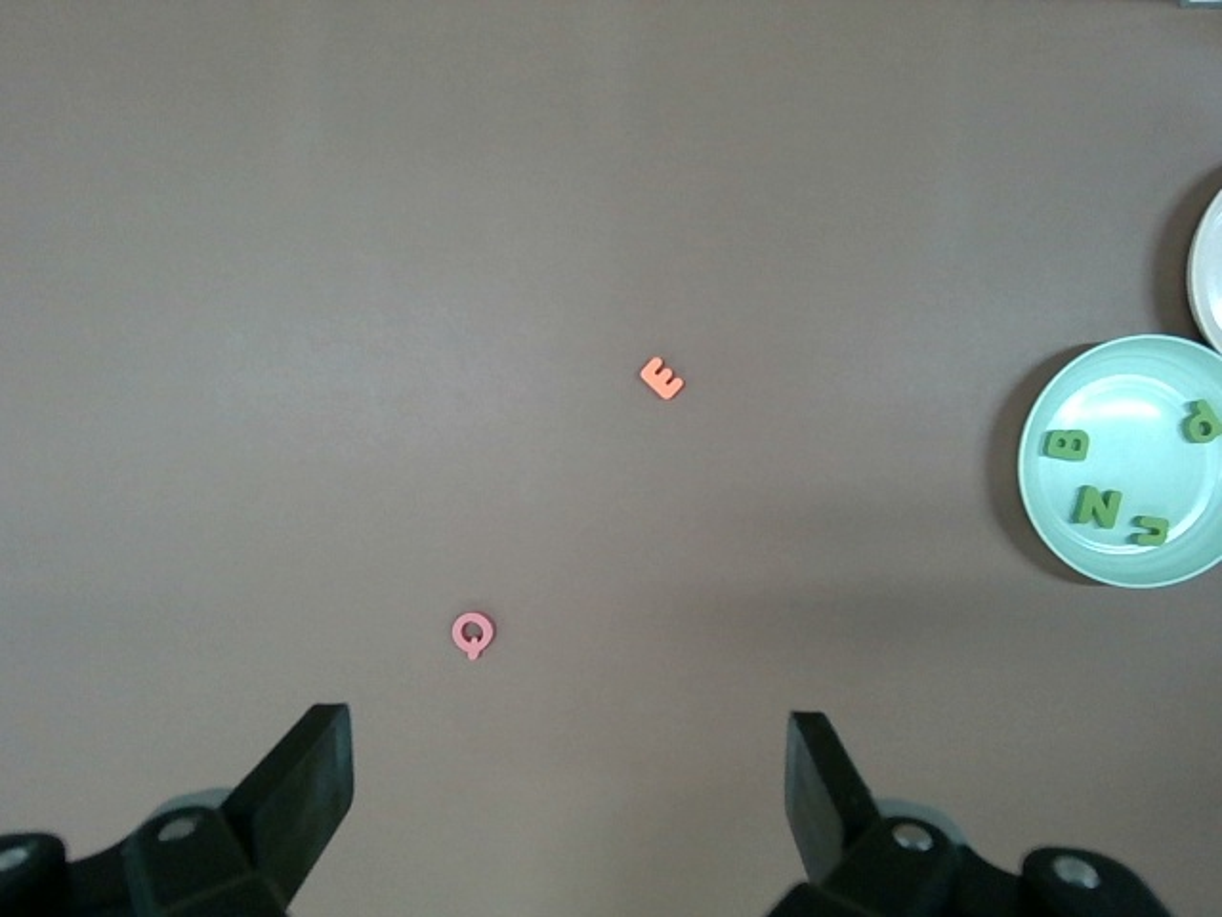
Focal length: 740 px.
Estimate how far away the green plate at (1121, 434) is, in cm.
58.4
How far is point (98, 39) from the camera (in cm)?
58.7
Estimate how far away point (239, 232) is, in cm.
59.4
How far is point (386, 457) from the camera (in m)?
0.603
